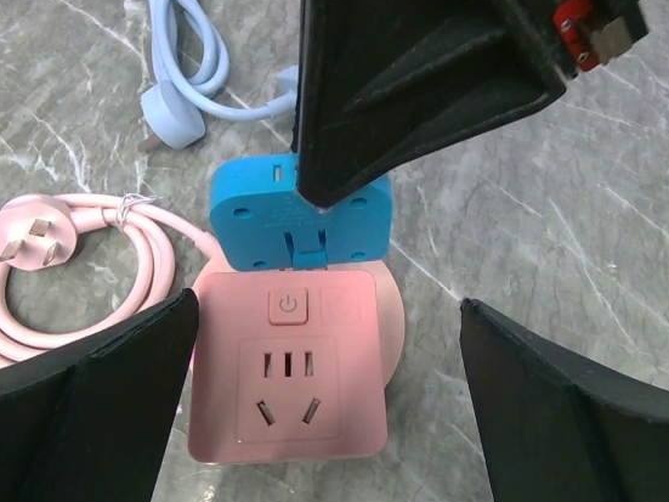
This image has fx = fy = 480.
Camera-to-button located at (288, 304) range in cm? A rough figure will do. About 15cm.
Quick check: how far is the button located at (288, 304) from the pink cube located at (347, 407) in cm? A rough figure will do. About 4cm.
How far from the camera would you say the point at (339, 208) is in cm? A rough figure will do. About 16cm.
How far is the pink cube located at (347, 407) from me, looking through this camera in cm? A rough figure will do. About 14cm.
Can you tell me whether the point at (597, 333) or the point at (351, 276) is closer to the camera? The point at (351, 276).
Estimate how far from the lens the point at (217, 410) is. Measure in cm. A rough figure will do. About 14cm.
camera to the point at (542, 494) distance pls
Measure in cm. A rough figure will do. About 9cm.
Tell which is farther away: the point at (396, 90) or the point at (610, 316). The point at (610, 316).
